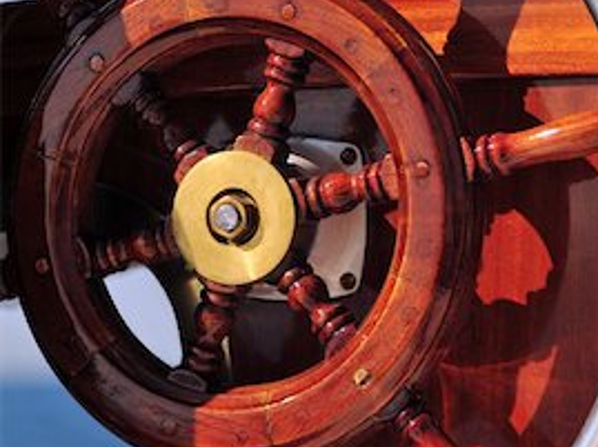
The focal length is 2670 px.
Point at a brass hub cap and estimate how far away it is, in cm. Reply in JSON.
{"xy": [234, 219], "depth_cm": 162.3}
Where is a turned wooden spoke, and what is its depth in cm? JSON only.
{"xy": [545, 143], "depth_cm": 156.7}
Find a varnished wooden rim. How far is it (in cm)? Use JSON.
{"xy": [416, 239], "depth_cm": 158.3}
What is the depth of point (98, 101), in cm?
166.6
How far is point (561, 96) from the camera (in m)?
1.665
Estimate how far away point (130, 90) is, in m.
1.690
